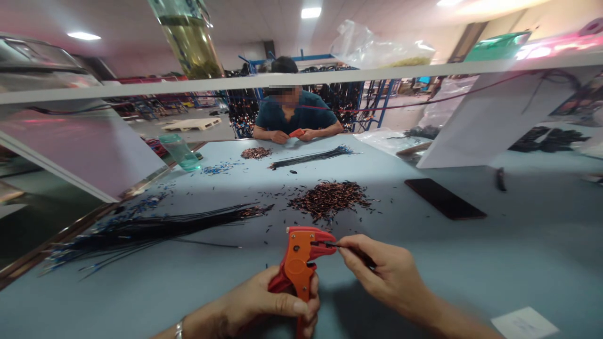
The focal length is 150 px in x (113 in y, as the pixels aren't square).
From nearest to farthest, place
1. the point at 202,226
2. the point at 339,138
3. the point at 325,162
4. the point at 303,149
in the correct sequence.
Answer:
the point at 202,226 < the point at 325,162 < the point at 303,149 < the point at 339,138

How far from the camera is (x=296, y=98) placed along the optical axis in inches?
30.65

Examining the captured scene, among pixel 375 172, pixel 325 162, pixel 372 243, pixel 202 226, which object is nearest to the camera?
pixel 372 243

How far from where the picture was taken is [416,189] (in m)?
0.421

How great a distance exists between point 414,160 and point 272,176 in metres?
0.517

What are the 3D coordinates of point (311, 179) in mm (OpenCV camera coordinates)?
(57, 39, 494)

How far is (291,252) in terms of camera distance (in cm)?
20.0

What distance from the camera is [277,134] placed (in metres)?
0.714

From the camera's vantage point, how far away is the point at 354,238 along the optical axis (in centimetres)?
19.9

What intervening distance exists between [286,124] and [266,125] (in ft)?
0.398

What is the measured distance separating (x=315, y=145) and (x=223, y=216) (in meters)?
0.580

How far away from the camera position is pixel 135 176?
50.2cm

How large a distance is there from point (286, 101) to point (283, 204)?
0.708m

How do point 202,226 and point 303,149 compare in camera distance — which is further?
point 303,149

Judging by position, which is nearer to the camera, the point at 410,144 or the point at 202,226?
the point at 202,226

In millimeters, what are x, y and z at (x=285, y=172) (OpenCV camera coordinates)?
(-33, 8, 544)

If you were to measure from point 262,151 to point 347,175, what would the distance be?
417 millimetres

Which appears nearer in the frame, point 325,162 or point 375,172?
point 375,172

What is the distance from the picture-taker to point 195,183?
1.697ft

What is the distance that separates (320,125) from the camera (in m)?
0.873

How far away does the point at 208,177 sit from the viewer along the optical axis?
0.552 metres

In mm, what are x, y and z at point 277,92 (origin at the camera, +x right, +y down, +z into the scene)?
(-85, -516, 734)

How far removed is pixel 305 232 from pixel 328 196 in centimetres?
21.6
